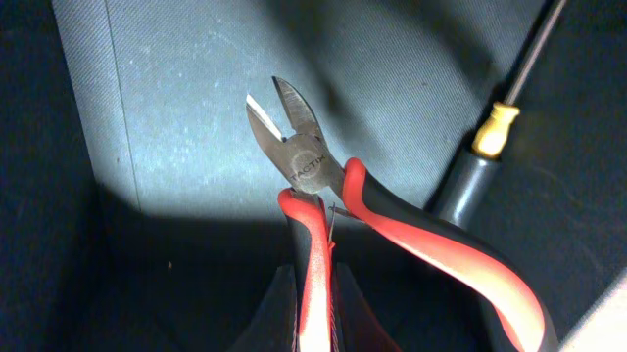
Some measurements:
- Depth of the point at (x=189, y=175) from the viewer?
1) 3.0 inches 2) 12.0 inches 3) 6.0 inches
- 3) 6.0 inches
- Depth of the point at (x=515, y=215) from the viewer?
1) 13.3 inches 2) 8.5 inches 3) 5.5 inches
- 3) 5.5 inches
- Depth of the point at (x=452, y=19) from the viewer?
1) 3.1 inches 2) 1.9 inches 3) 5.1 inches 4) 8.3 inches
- 3) 5.1 inches
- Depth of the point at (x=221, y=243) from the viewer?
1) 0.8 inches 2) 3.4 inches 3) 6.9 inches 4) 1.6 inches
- 3) 6.9 inches
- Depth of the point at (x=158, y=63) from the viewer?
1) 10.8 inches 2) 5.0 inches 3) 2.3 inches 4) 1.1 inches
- 2) 5.0 inches
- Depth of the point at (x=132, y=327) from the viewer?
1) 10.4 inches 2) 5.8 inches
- 2) 5.8 inches
